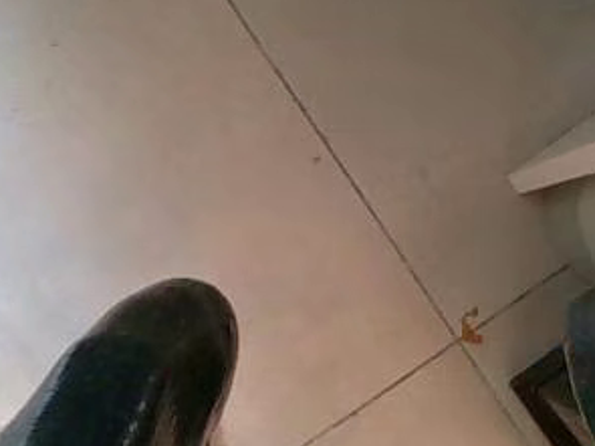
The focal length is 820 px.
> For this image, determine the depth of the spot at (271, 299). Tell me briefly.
Close to 26.5 in.
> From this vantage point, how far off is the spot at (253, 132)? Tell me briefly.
Estimated at 26.3 in.
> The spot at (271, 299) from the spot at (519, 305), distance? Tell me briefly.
roughly 8.3 in
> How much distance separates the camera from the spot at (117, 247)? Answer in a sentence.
I'd say 26.2 in.
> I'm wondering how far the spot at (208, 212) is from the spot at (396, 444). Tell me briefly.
Roughly 9.8 in.
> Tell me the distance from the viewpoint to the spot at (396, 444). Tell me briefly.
About 26.6 in from the camera.
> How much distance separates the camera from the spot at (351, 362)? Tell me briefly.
26.6 in from the camera.
